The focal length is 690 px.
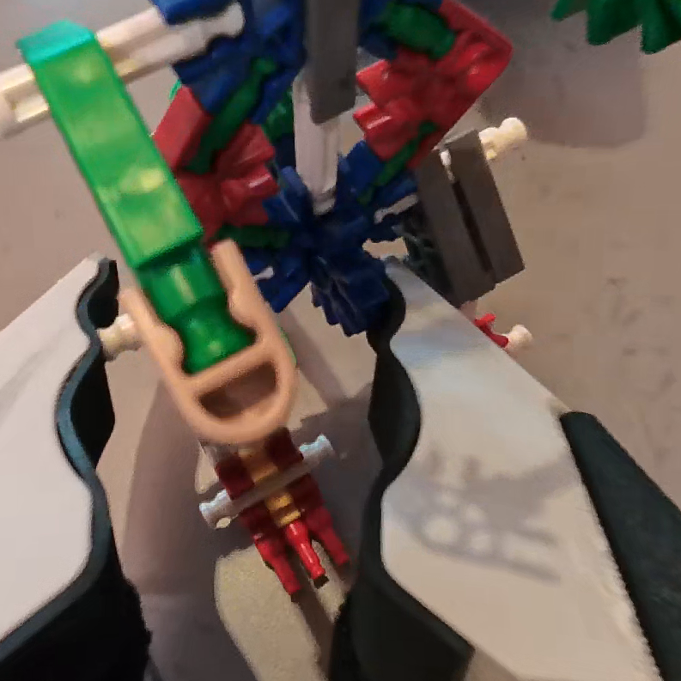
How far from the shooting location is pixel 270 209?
10.1 cm

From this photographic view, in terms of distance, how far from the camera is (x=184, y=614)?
0.16 meters

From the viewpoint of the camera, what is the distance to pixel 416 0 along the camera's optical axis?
87mm

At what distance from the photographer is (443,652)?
6.8 cm

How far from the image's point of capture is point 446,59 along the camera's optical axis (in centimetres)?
9.7

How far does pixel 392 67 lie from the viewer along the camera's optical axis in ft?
0.32

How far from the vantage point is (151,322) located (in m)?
0.07

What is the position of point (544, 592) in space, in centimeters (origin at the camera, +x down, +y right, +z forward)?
(2.5, 1.9, 7.3)

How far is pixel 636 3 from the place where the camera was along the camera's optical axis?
72 mm

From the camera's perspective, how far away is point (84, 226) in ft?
0.67
